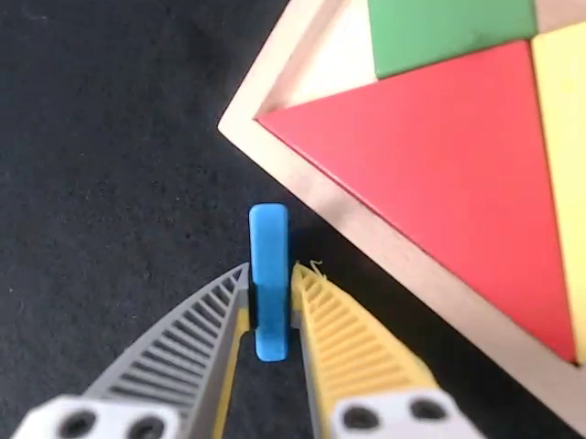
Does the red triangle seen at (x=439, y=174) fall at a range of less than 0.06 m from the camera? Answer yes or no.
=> no
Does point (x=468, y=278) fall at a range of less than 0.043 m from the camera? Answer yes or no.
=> no
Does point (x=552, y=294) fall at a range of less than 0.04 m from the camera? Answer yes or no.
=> no
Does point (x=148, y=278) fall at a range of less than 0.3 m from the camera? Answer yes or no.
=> yes
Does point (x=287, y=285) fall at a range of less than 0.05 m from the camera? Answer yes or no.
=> no
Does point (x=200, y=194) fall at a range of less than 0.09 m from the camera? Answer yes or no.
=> no
